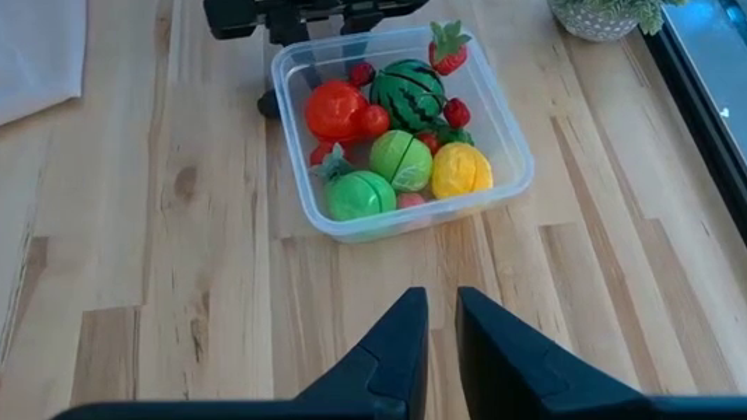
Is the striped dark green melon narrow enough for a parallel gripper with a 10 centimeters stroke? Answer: yes
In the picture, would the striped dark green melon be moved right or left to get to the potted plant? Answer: right
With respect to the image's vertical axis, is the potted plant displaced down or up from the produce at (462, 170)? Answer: up
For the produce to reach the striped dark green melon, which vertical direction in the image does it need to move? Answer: up
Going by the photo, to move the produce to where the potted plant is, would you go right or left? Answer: right
